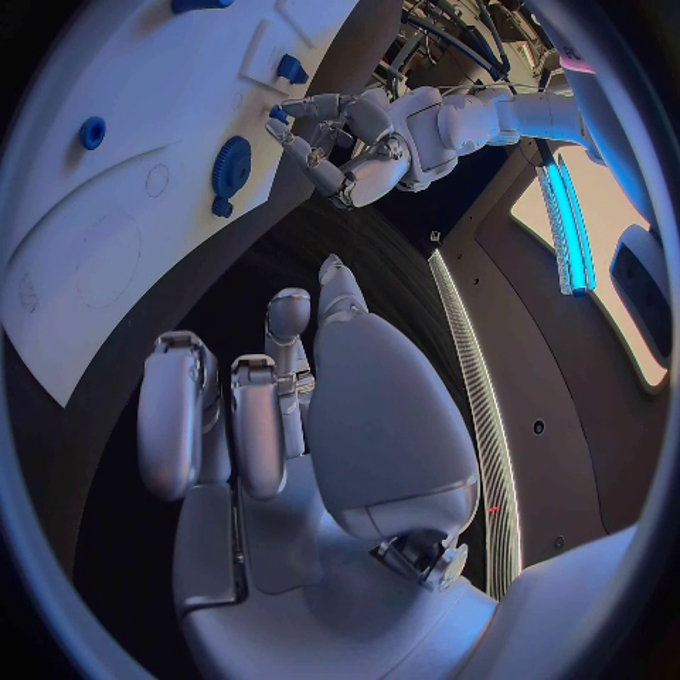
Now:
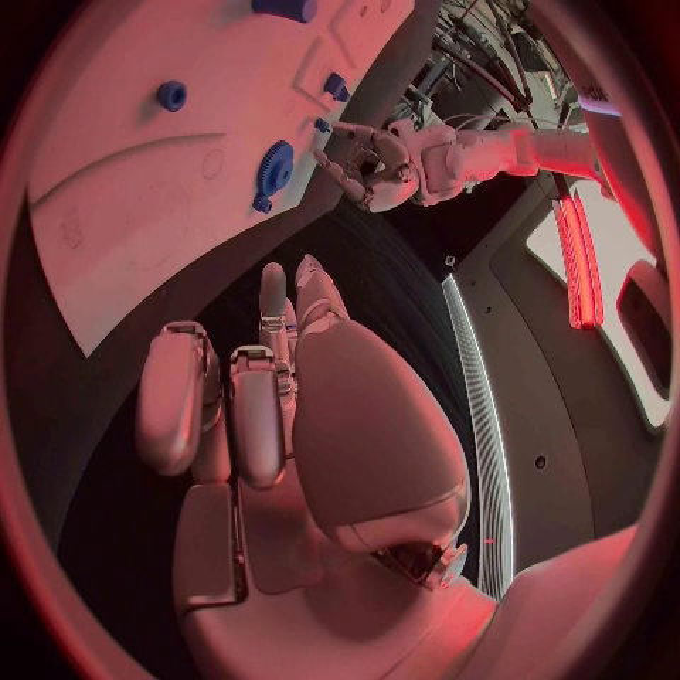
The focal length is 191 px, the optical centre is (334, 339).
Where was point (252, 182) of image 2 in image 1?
[207, 187]
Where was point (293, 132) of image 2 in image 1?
[247, 125]
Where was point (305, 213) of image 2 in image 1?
[276, 207]
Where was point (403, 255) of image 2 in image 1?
[386, 236]
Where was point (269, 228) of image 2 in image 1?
[236, 231]
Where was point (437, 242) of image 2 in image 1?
[420, 219]
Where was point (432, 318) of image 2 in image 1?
[421, 295]
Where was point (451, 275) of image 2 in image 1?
[437, 250]
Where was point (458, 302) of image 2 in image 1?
[445, 276]
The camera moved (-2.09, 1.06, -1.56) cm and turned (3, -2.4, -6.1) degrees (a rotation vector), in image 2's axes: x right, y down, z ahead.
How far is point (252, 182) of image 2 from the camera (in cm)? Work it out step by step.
In image 1: (207, 187)
Lens distortion: too large to triangulate
Depth ≈ 18.3 cm
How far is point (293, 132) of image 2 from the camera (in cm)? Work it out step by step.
In image 1: (247, 125)
Lens distortion: too large to triangulate
Depth ≈ 18.2 cm
